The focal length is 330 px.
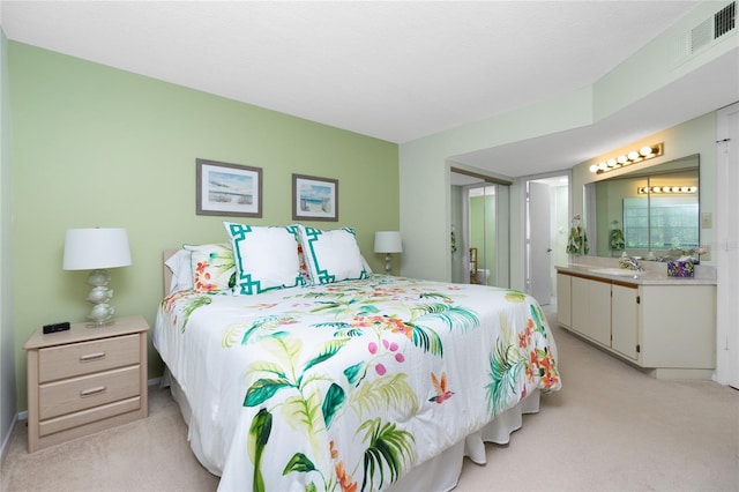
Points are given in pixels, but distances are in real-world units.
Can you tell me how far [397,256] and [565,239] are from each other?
319cm

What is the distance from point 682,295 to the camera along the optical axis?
2613 mm

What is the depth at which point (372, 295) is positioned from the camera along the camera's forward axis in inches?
82.5

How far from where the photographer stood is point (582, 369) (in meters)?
2.82

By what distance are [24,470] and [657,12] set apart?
412cm

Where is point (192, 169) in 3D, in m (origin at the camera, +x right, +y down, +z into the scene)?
(-1.47, -0.64, 2.72)

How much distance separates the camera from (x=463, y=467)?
1627 millimetres

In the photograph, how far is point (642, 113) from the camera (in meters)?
2.54

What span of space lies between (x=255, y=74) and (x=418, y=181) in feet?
7.42

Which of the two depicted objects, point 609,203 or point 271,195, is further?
point 609,203

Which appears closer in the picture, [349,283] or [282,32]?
[282,32]

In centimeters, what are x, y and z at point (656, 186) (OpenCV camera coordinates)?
(277, -57, 316)

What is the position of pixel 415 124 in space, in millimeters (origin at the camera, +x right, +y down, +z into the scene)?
(502, -1341, 3602)

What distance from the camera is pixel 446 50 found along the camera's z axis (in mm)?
2203

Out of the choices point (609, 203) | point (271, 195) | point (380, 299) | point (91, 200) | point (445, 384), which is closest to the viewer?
point (445, 384)

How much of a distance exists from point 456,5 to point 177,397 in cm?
295

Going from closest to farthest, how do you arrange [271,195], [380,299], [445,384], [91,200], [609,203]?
[445,384], [380,299], [91,200], [271,195], [609,203]

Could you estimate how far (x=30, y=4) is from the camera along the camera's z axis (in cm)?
175

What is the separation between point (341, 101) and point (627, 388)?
3302 millimetres

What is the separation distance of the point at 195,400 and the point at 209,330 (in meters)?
0.31

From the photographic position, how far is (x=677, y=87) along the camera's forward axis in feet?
6.91

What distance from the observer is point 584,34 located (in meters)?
2.04
